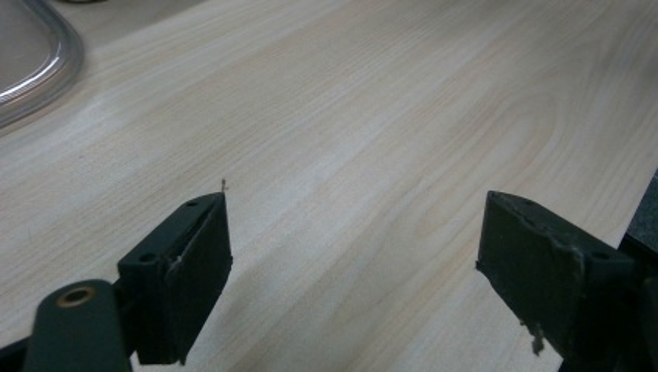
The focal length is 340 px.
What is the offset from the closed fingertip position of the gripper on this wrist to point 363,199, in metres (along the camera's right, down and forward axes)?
(0.005, -0.002, 0.028)

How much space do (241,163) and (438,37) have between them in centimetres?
14.3

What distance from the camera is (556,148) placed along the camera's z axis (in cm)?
17.0

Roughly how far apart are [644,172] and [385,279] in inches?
5.95

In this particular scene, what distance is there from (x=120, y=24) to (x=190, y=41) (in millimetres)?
38

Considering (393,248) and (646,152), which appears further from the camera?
(646,152)

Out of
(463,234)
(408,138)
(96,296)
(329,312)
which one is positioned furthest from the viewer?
(408,138)

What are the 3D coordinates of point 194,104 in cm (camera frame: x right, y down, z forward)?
(-6.2, -3.8, 15.5)

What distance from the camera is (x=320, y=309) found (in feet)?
0.386

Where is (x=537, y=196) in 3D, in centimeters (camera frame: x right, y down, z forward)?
(9.6, 0.4, 15.4)

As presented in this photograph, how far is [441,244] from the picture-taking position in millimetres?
136

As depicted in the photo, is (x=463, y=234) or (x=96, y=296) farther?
(x=463, y=234)

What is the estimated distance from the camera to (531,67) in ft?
0.655

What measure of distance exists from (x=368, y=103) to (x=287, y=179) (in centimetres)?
6.0

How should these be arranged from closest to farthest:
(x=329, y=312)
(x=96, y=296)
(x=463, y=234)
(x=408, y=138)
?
(x=96, y=296) → (x=329, y=312) → (x=463, y=234) → (x=408, y=138)

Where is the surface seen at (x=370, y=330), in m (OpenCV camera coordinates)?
(0.014, 0.050, 0.116)

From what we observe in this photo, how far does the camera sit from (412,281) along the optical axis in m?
0.127

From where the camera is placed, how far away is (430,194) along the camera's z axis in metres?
0.147

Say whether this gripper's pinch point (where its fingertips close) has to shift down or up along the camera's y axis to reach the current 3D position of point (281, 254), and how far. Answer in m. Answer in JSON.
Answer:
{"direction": "down", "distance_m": 0.018}

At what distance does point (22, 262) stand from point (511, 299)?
151 millimetres

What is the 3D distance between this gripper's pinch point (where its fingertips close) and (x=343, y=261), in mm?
25

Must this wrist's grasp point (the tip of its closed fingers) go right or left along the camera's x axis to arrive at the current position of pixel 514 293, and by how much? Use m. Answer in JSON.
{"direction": "right", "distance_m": 0.034}

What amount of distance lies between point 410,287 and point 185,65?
0.146 meters

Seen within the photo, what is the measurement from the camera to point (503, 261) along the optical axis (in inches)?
3.22

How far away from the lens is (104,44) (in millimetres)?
166

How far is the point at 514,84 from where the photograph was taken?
19.0 centimetres

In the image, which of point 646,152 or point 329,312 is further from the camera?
point 646,152
